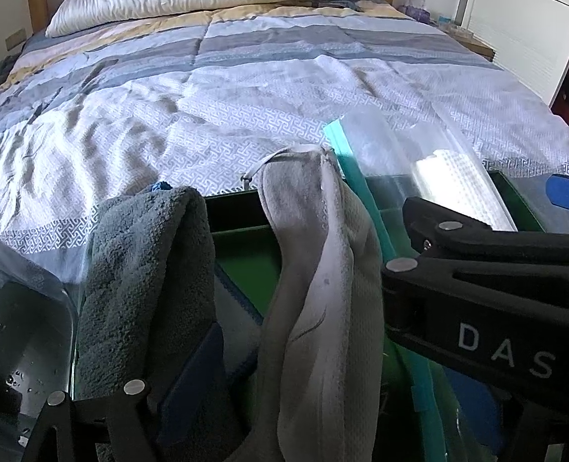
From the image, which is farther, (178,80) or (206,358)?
(178,80)

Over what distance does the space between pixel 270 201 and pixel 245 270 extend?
0.144 ft

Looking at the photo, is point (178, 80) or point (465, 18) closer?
point (178, 80)

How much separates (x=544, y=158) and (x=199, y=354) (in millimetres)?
412

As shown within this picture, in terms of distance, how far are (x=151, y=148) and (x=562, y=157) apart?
49.3 centimetres

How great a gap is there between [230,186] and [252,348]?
12.5 cm

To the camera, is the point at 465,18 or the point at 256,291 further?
the point at 465,18

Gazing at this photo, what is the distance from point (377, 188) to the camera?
173mm

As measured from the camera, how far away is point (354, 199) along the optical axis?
0.147 m

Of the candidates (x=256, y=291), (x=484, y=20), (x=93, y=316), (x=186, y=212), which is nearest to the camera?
(x=93, y=316)

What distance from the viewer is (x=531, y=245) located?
0.186 feet

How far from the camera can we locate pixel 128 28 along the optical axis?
0.751m

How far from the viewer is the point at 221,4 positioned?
775 millimetres

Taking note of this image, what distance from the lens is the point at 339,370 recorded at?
98 millimetres

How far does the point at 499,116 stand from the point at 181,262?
1.405ft

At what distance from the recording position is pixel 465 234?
0.073 metres

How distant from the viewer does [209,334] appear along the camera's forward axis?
9.9cm

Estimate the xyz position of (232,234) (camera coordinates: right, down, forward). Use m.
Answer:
(-0.034, 0.002, 0.200)

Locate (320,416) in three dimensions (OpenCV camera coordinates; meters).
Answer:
(0.010, 0.064, 0.091)

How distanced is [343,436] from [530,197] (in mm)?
263

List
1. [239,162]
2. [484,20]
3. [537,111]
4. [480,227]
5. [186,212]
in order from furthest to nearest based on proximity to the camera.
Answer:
[484,20]
[537,111]
[239,162]
[186,212]
[480,227]

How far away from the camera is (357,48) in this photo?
482mm

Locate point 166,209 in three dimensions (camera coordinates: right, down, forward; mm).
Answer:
(-52, -10, 128)
